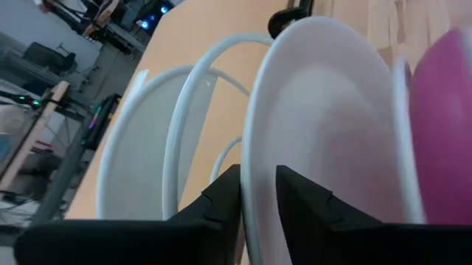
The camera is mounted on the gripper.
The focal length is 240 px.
The lateral and vertical move bringing the gripper in line with the white plate located at (317, 125) is 1.7 inches right and 0.2 inches up.
The along-axis distance from the fingertips to the white plate located at (317, 125) works out to 2.3 inches.
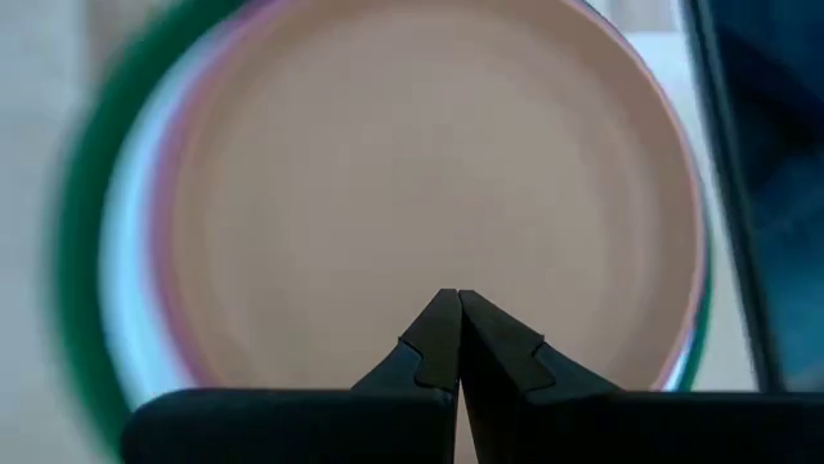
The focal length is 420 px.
The lateral and vertical move bringing the gripper in line with the terracotta plate located at (438, 155) is 0.1 inches left and 1.1 inches up.
The along-axis distance from the fingertips to the terracotta plate located at (438, 155) works out to 2.7 inches.
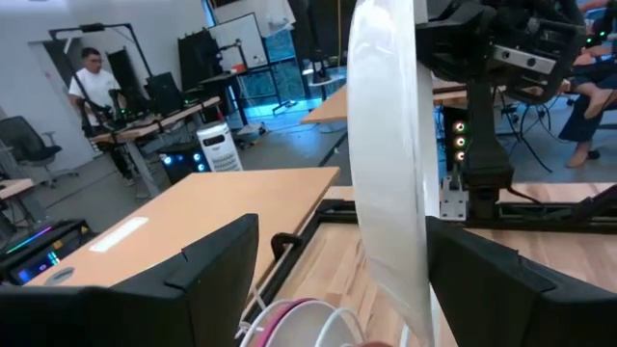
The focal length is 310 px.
The lateral and vertical move bringing the gripper in line with the plate located at (386, 145) is 0.5 inches right and 1.3 inches up.
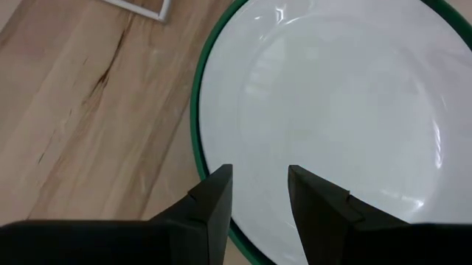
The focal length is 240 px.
The lateral and vertical move bringing the gripper in line with the white plate located at (332, 96) is 2.9 inches right and 0.6 inches up.
